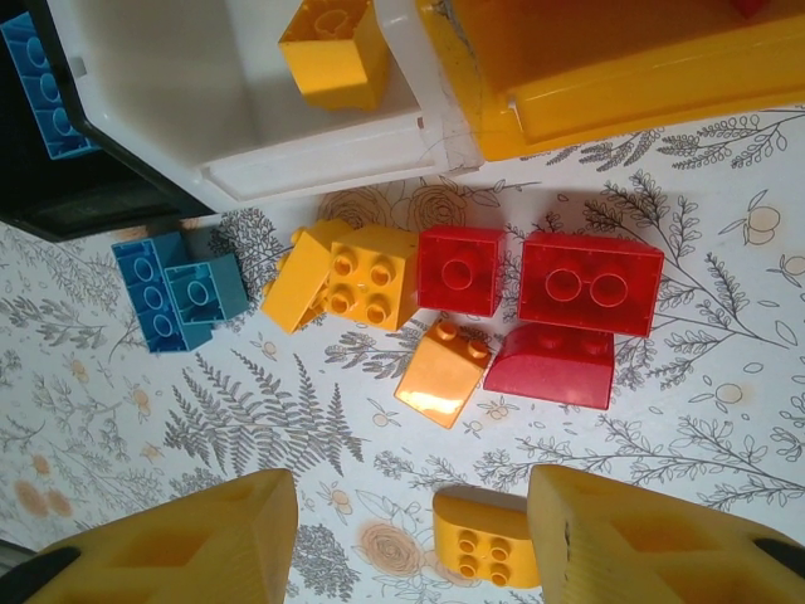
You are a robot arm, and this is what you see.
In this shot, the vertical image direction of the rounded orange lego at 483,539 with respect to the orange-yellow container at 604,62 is down.
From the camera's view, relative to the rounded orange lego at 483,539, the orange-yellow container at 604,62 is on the right.
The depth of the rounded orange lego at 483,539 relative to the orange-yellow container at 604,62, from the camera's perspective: farther.
